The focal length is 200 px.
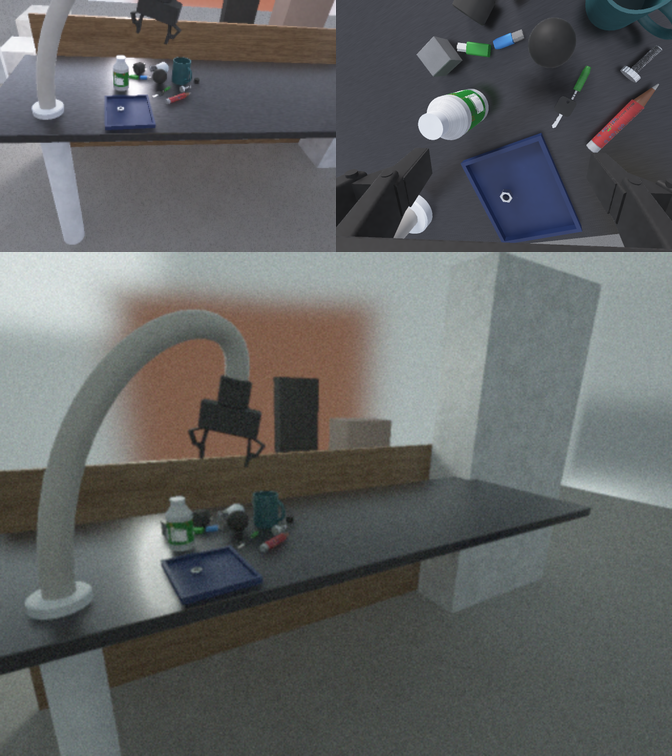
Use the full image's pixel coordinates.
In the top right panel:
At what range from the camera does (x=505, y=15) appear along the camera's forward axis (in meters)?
0.271

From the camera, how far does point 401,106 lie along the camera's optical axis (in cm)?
35.3

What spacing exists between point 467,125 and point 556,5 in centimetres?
19.0

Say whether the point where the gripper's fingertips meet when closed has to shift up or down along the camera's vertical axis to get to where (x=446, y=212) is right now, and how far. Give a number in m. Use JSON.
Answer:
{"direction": "down", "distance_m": 0.154}

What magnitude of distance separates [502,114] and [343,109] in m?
0.323

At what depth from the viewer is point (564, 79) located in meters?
0.276

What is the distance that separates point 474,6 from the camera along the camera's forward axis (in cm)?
23.9

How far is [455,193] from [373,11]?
13.30 inches

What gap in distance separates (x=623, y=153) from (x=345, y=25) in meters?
0.489

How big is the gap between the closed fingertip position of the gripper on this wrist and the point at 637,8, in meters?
0.251

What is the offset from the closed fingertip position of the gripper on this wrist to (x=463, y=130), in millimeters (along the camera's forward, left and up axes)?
(131, 52, 15)

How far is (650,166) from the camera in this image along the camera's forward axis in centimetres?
28.2

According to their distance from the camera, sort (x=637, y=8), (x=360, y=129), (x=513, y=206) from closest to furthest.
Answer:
(x=637, y=8) < (x=513, y=206) < (x=360, y=129)

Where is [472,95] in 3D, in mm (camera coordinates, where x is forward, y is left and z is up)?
(278, 44, 42)

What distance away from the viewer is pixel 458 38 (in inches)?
11.61

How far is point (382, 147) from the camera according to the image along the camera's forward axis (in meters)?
0.391

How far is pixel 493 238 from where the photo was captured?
0.390 m

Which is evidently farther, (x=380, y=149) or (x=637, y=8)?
(x=380, y=149)

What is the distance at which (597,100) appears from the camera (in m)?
0.274

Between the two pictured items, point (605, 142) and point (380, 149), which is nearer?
point (605, 142)

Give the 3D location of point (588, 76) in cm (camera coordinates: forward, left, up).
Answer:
(26.8, -11.4, 6.7)

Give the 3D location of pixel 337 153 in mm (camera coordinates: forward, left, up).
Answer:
(427, 359, -58)

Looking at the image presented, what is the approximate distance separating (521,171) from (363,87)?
32.2 centimetres

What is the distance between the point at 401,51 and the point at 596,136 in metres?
0.330

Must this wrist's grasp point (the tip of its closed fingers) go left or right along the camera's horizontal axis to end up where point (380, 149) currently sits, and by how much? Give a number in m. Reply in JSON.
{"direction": "left", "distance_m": 0.249}

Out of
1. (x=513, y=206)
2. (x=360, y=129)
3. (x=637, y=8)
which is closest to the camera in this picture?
(x=637, y=8)
